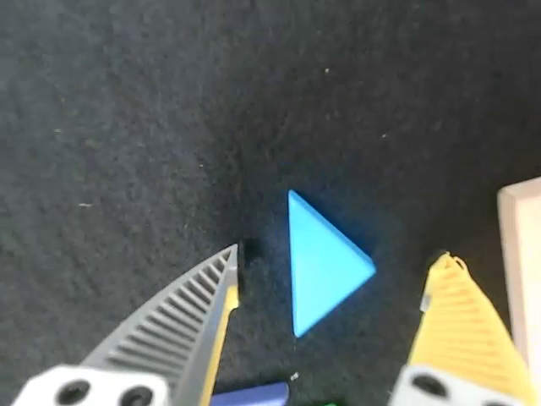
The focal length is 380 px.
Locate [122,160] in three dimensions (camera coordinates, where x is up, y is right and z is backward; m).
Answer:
(0.007, -0.027, -0.076)

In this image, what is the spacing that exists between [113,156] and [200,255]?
0.027m

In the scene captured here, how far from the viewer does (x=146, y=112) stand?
2.85 inches

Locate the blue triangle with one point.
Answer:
(325, 263)

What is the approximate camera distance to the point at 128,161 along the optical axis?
0.076 m

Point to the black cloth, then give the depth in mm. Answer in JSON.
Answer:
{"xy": [128, 101], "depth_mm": 72}

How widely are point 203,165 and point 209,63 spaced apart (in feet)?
0.062

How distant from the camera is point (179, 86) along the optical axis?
7.1 centimetres

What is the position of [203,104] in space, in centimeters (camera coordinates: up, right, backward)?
(1.7, -1.1, -7.2)

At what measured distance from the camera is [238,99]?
0.071 meters

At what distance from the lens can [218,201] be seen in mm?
79

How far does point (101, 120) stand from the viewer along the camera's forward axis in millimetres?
73

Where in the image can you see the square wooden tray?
(523, 255)

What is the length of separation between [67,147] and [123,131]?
12 millimetres

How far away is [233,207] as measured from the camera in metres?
0.079

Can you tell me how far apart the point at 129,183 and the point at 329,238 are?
0.136 ft

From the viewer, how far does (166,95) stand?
0.233 ft
